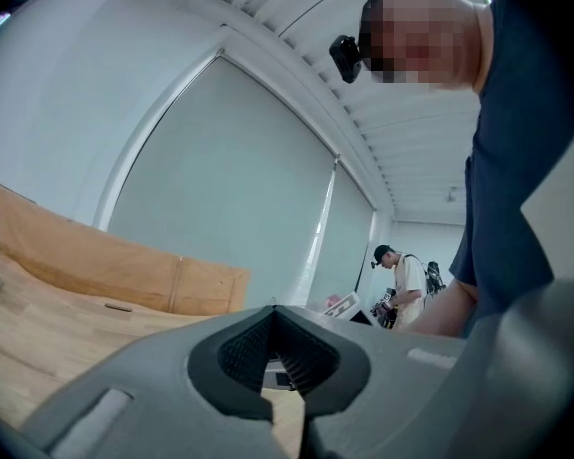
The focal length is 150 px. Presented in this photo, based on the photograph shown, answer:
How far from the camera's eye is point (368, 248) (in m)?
3.019

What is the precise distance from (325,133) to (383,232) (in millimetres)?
2521

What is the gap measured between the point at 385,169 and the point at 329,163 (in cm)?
132.5

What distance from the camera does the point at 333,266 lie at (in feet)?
6.814

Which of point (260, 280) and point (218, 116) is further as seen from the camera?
point (260, 280)

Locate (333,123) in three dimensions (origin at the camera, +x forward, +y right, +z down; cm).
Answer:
(160.1, 57.5, -129.3)

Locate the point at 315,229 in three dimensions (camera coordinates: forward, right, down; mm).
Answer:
(1767, 337, -1)

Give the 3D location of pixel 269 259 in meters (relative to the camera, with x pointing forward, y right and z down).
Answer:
(1.340, -0.158, 0.273)

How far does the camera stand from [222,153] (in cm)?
96.9

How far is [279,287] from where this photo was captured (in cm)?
145.1

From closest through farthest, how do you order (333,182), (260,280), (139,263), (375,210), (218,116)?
(139,263)
(218,116)
(260,280)
(333,182)
(375,210)

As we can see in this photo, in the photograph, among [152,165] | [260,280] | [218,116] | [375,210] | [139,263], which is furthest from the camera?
[375,210]

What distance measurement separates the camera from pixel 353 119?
5.604ft

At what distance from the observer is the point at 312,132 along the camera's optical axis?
1.651m

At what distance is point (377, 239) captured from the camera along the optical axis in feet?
9.758

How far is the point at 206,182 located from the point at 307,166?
1.103 meters

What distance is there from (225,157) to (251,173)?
24.0cm

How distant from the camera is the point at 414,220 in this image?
10.601 feet

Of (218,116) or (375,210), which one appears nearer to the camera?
(218,116)

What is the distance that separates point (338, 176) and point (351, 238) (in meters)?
1.039

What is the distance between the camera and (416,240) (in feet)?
10.220

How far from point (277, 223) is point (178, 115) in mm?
1142

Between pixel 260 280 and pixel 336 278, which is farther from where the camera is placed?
pixel 336 278
